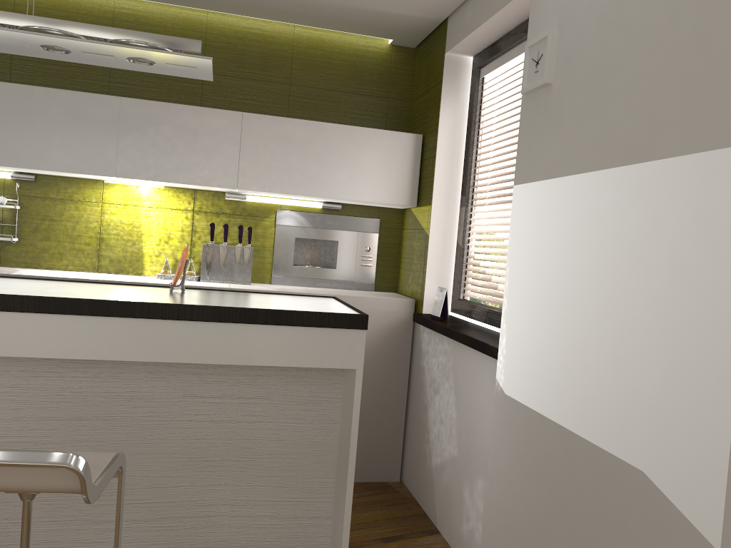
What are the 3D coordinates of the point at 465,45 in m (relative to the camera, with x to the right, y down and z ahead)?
(0.53, -1.22, 3.36)

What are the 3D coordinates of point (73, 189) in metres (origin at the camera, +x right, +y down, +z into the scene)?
(-1.70, -0.49, 3.67)

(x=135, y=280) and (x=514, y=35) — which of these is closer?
(x=514, y=35)

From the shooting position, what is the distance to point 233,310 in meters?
2.13

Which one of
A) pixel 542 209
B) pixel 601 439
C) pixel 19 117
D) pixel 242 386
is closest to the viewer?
pixel 601 439

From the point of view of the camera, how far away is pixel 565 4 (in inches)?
81.3

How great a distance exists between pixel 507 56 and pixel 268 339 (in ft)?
6.37

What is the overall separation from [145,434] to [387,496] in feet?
5.42

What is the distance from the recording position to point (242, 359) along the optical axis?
7.05 feet

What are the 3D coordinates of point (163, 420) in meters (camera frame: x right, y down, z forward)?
(-0.73, 0.53, 2.30)

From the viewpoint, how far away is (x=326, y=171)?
3659 mm

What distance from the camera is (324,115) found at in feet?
13.0

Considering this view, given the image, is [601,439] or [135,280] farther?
[135,280]

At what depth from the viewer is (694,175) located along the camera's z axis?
1.44 m

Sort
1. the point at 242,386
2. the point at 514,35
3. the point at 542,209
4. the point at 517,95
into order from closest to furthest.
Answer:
the point at 542,209
the point at 242,386
the point at 514,35
the point at 517,95

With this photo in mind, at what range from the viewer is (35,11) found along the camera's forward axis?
357 centimetres

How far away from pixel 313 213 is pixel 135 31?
184 cm

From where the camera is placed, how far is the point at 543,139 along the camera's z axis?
7.03ft

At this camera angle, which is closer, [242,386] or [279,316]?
[279,316]

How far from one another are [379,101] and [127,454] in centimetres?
266

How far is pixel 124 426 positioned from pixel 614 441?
64.6 inches

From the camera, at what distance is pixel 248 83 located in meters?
3.85

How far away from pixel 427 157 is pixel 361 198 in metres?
0.45
